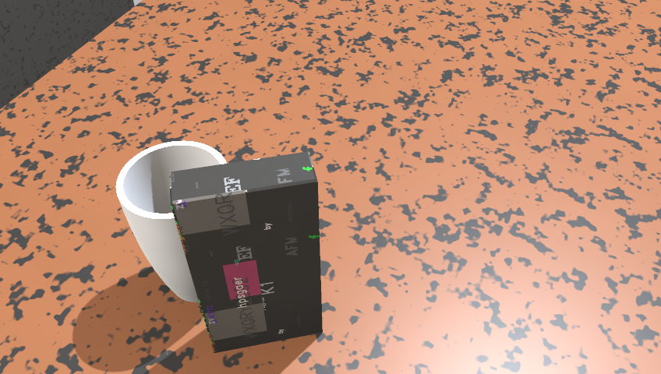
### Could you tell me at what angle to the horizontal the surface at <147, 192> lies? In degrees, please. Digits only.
87

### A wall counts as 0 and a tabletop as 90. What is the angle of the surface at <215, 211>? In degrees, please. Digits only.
0

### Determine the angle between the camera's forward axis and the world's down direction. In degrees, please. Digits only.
44

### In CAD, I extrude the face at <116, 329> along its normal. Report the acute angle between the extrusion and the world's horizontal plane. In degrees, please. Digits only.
90

